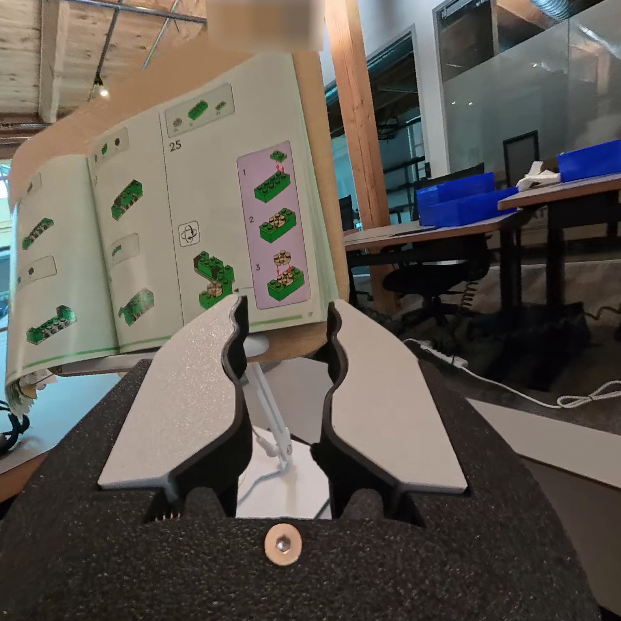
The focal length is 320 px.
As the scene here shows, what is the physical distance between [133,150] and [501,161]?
368.2 centimetres

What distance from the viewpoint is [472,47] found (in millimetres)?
3164

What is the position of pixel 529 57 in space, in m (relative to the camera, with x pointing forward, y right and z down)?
(2.805, 1.727, -2.012)

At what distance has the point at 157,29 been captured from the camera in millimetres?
3745

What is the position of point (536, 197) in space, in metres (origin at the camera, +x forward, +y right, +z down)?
(1.165, 0.756, -0.374)

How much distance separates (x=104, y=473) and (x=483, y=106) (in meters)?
3.901

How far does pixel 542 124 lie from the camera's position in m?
2.887

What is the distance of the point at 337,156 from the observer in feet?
15.628

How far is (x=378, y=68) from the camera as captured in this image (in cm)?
369.8

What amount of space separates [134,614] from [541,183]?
181.8cm

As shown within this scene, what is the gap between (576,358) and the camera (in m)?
1.637

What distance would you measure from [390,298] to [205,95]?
2.729 meters

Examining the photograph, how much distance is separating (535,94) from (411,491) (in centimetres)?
377.6

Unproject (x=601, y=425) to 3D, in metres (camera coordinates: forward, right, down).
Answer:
(1.211, 1.036, 0.423)

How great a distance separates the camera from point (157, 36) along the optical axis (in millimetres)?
3853

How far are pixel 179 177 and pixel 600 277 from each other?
10.734 ft

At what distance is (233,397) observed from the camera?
77mm

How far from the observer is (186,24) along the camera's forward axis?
3515mm
